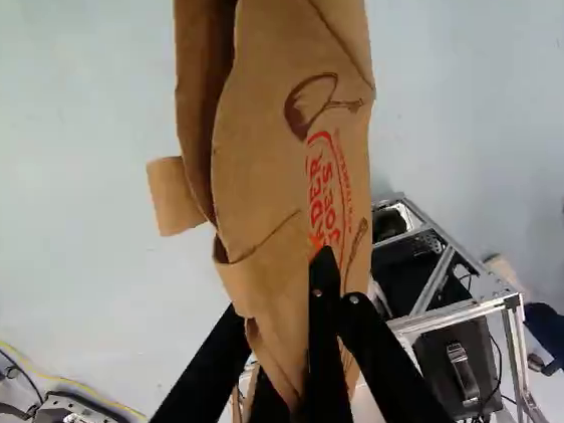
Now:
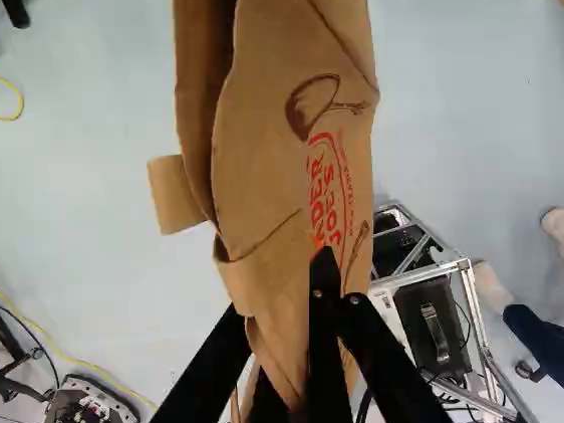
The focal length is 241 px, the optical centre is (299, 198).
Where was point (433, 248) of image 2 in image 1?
[460, 267]
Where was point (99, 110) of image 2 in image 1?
[26, 97]
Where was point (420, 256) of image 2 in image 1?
[446, 281]
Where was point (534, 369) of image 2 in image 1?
[546, 362]
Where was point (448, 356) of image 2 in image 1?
[477, 399]
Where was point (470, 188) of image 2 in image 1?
[487, 173]
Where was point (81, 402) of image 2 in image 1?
[65, 420]
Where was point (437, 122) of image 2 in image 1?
[449, 93]
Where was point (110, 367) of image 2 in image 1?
[92, 382]
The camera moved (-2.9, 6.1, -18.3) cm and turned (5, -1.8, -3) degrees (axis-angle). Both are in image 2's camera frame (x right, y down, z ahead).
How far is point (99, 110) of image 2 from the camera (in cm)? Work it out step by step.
Same point in image 1: (26, 97)
Lens distortion: too large to triangulate
Depth by eye ≈ 105.9 cm
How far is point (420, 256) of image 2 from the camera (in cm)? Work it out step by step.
Same point in image 1: (446, 281)
Lens distortion: small
Without the rotation = (446, 281) rotated by (-5, 1.8, 3) degrees = (457, 316)
Parallax in y = 316 − 256 = 60 px
Pixels from centre = 316 − 198 = 118 px
Depth = (focal length × move down − pixels from centre × move ahead) ÷ parallax = (241 × 6.1 − 118 × (-18.3)) ÷ 60 = (1470.1 − (-2159.4)) ÷ 60 = 3629.5 ÷ 60 = 60.5 cm
